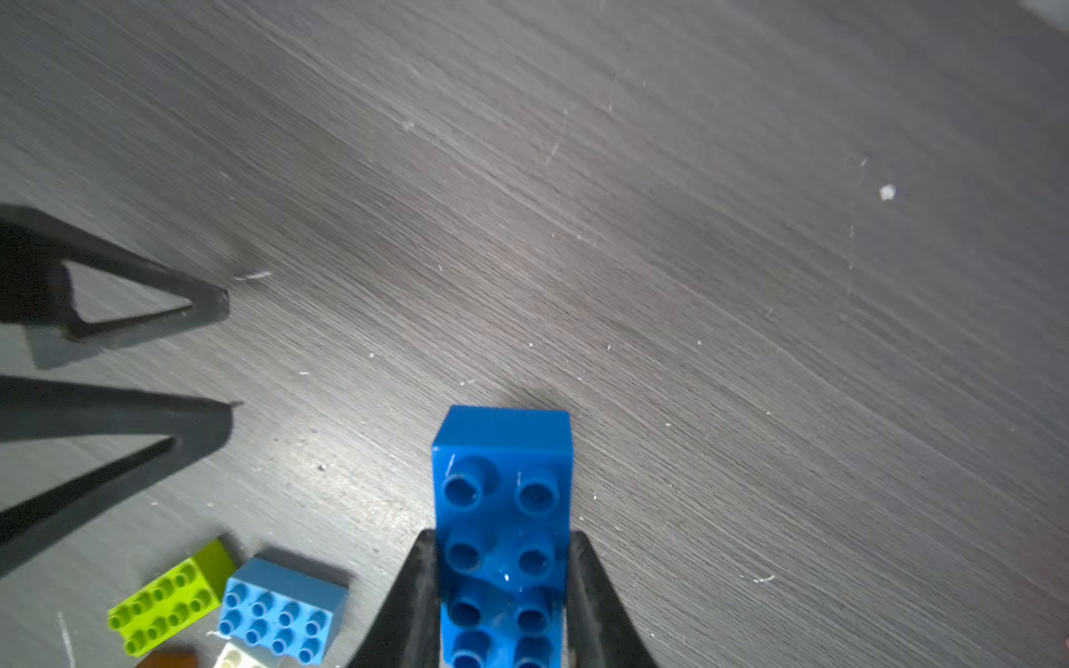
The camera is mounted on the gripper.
Suppose something hits the blue brick at column 503, row 457 on the side opposite the lime green brick at column 180, row 597. Does the blue brick at column 503, row 457 move right or left in the image? Answer: left
If depth is the z coordinate along the optical axis, pointing away from the lens, is the depth of the blue brick at column 503, row 457 lower than that of the lime green brick at column 180, row 597? Answer: yes
Making a collage where they overlap and the real depth order is kept, which of the blue brick at column 503, row 457 or the lime green brick at column 180, row 597 goes in front? Answer: the blue brick
If the lime green brick at column 180, row 597 is tapped gently on its left side as the camera sees it, so it shifts a bit, are the blue brick at column 503, row 457 and the lime green brick at column 180, row 597 closer together or further apart afterwards? Answer: closer together
